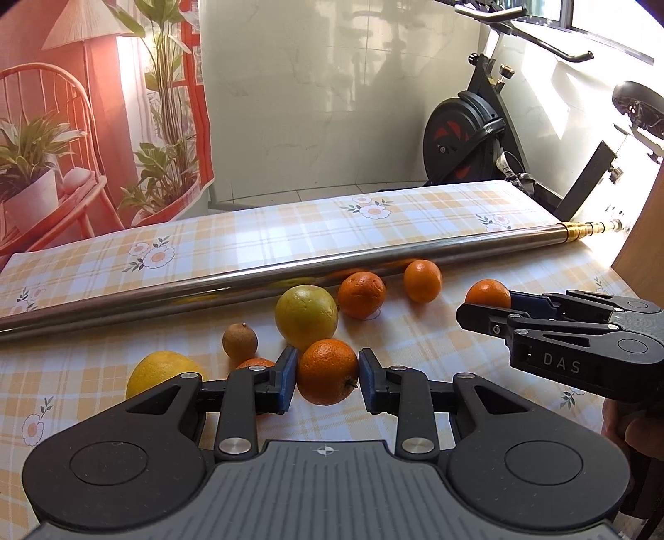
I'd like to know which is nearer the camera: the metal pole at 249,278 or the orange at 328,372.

The orange.

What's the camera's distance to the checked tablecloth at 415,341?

0.243 m.

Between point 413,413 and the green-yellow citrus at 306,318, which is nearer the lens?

Point 413,413.

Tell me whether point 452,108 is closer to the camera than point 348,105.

Yes.

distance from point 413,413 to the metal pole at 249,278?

0.202 m.

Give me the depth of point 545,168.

0.944 m.

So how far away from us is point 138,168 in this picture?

0.703 m.

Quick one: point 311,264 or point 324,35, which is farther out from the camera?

Point 324,35.

